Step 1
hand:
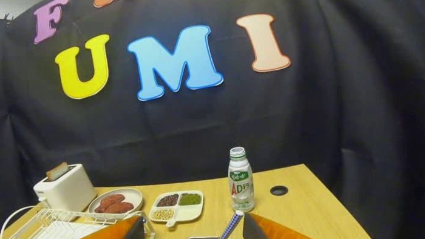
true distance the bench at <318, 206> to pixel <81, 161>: 97.9 centimeters
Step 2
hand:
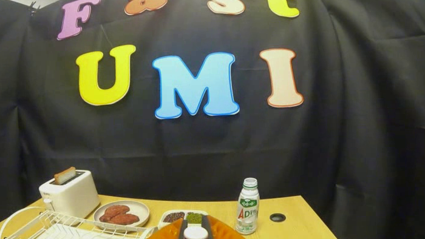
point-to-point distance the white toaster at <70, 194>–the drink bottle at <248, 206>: 55.0 centimeters
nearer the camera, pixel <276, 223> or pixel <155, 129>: Pixel <276, 223>
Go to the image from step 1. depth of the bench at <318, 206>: 42.4 centimeters
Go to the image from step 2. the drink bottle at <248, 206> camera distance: 46.6 centimeters
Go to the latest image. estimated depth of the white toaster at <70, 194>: 47.0 centimeters
